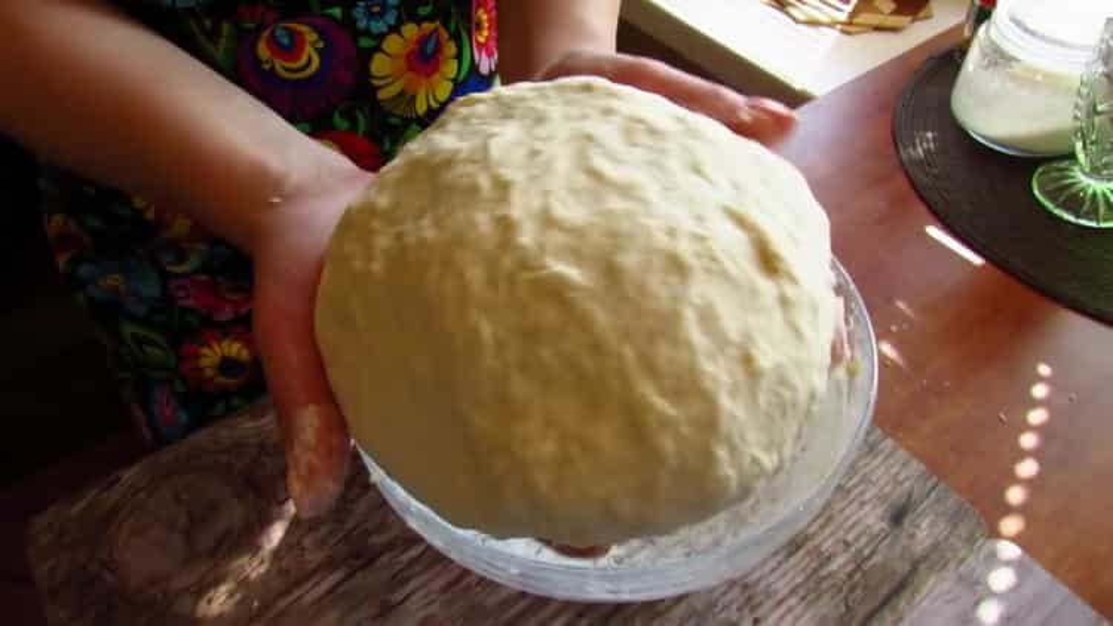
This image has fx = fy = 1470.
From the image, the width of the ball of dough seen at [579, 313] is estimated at 23.6cm.
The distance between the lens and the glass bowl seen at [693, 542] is 72.5cm.
